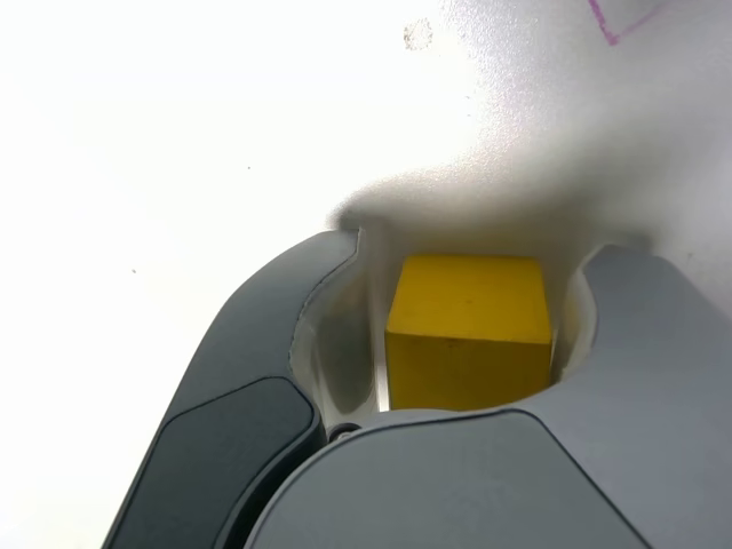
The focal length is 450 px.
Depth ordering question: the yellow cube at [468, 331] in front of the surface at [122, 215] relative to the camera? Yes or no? yes
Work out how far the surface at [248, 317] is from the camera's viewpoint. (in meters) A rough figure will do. 0.09 meters
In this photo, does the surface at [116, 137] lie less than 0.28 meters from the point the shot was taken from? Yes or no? yes
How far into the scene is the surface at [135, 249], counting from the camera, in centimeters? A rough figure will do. 17 centimeters
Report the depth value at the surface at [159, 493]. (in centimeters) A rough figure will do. 6 centimeters
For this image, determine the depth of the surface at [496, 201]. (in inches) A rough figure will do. 5 inches
